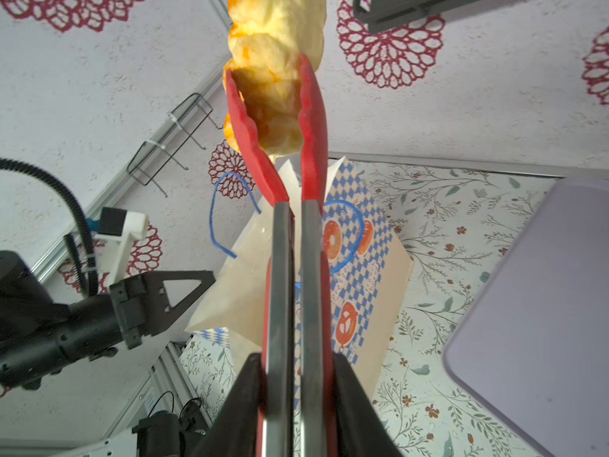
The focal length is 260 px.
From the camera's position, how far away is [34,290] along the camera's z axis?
0.752 feet

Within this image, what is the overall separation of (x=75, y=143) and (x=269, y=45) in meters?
0.610

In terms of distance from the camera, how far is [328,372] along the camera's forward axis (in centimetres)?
7.4

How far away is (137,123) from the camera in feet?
1.867

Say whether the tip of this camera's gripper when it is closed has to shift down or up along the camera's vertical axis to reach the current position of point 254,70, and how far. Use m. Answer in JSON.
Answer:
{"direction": "up", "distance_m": 0.117}

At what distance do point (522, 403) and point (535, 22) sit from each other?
1.574 ft

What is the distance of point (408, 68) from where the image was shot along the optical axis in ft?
1.654

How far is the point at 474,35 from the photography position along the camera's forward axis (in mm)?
405

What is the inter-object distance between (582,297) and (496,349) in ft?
0.423

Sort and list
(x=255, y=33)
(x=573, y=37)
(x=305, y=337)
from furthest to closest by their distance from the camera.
(x=573, y=37), (x=255, y=33), (x=305, y=337)

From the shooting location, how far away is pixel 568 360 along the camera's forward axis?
1.107 ft

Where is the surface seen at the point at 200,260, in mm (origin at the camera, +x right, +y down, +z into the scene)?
(-312, 89, 757)

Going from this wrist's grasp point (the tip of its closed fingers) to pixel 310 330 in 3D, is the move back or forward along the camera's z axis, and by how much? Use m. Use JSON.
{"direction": "back", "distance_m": 0.017}

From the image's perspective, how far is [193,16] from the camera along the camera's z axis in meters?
0.596

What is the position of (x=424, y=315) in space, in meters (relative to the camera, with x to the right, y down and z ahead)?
(0.207, 0.141, 0.450)

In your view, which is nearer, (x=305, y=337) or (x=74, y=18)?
(x=305, y=337)

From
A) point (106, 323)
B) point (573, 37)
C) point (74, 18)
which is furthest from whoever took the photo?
point (74, 18)

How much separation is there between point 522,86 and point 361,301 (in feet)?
1.397

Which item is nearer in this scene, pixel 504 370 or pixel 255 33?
pixel 255 33

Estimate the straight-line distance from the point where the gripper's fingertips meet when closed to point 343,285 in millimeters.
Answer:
255

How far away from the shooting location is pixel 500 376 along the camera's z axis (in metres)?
0.361

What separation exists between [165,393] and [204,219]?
1.392ft

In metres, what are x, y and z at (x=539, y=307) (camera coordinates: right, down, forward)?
(0.336, 0.105, 0.377)

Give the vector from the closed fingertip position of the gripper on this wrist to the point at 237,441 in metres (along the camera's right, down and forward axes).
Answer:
(-0.012, -0.002, -0.035)

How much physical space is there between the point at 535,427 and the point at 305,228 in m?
0.427

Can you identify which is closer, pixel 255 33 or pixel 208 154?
pixel 255 33

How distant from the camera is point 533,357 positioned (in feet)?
1.163
